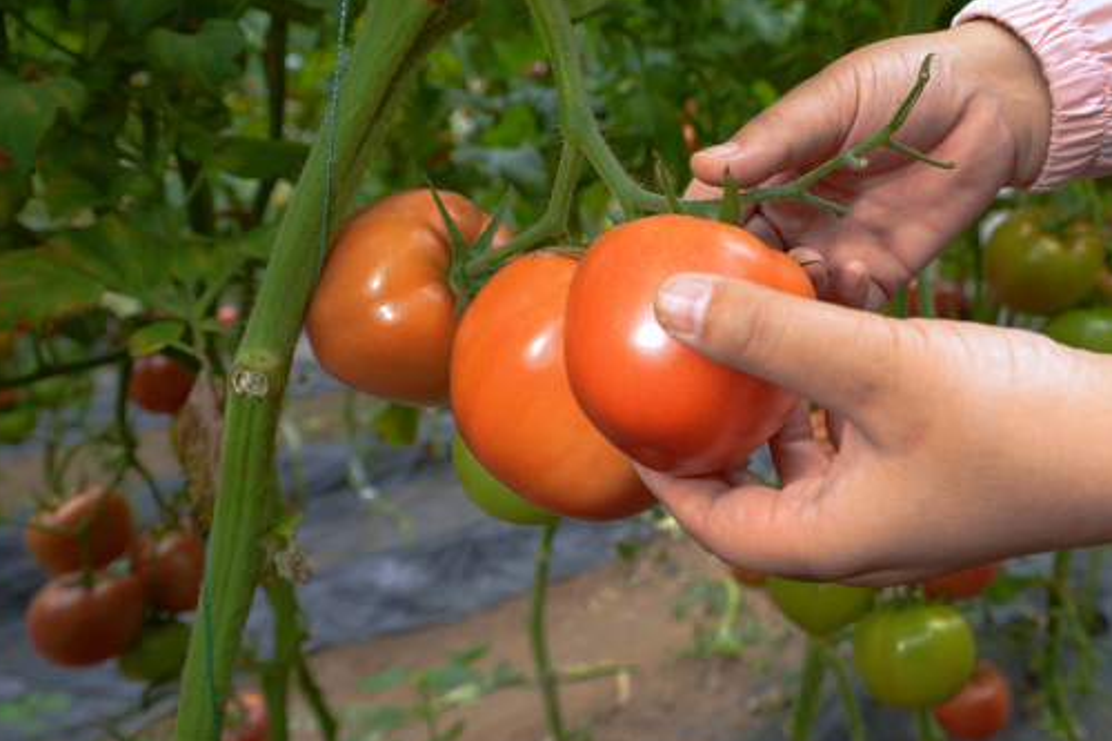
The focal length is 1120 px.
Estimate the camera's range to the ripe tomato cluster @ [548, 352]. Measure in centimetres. about 31.9 cm
